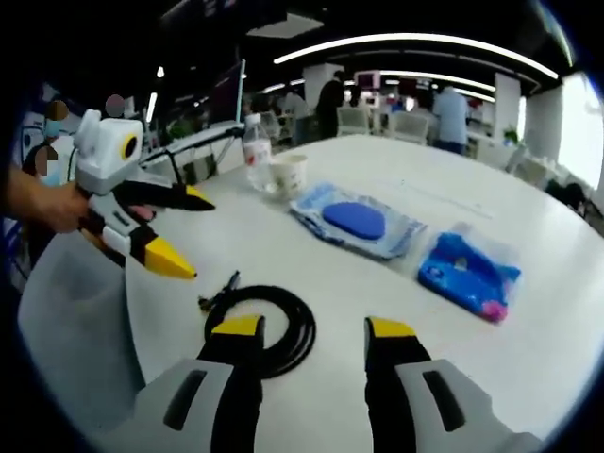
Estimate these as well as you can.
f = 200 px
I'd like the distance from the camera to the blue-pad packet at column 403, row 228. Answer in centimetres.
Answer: 27 cm, roughly.
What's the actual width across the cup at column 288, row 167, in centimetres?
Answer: 6 cm
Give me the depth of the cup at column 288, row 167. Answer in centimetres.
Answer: Close to 34 cm.
